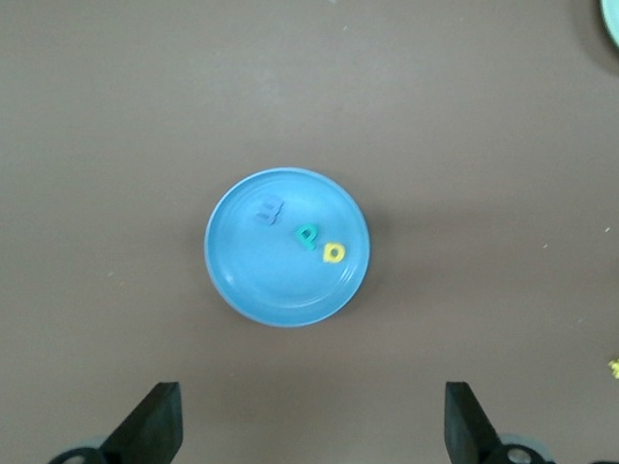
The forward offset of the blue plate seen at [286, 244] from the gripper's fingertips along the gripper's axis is 39.5 cm.
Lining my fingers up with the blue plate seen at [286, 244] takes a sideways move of 6.0 cm left.
